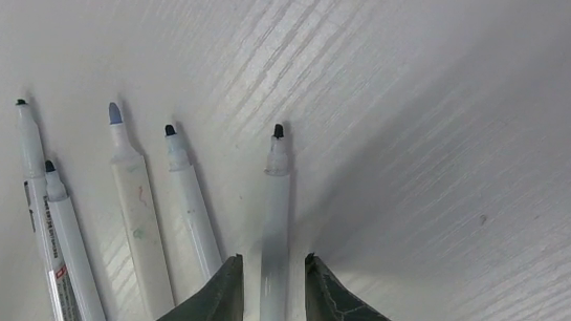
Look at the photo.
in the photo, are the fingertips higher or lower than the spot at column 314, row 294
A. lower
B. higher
B
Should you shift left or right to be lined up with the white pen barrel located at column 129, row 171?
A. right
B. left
B
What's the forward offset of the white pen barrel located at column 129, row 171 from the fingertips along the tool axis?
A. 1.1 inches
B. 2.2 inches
A
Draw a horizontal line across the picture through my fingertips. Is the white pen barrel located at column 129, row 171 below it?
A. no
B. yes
A
